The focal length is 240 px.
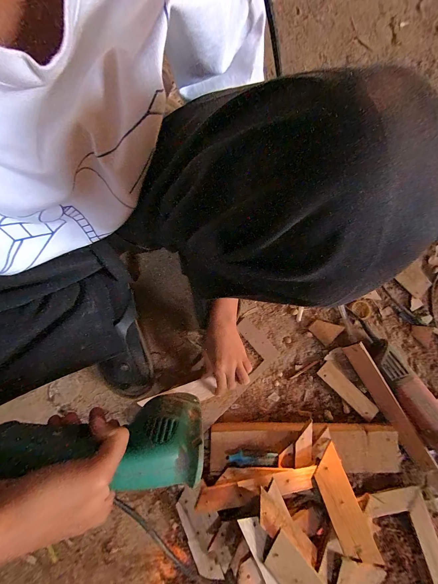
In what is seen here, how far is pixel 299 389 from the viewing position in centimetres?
49.6

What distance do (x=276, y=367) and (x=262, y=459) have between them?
6.37 inches

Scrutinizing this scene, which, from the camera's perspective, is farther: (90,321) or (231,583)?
(231,583)

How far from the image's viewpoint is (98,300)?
0.375 m

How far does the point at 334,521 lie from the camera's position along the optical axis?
0.371 m

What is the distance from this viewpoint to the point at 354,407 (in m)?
0.479

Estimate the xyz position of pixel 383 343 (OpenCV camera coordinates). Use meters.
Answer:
(0.325, 0.103, 0.479)

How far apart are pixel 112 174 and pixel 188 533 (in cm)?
57.5

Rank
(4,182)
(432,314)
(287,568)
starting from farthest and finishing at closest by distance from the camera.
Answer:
1. (432,314)
2. (287,568)
3. (4,182)

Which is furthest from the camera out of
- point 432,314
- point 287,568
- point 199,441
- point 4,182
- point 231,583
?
point 432,314

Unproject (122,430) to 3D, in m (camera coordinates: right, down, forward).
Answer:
(-0.078, 0.113, 0.198)

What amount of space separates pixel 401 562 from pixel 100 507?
58.0cm

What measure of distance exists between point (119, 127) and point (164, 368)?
0.421 metres

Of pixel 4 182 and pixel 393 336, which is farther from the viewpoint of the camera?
pixel 393 336

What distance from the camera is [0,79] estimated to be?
0.136 meters

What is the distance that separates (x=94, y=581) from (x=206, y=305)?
0.529 metres

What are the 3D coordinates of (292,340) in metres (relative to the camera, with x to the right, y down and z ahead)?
(0.153, 0.102, 0.508)

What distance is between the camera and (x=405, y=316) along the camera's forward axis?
521 mm

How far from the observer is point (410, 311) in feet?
1.723

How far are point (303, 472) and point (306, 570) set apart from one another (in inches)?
4.43

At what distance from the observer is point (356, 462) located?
43.9 centimetres

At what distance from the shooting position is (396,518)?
1.495ft

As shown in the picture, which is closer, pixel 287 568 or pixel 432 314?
pixel 287 568
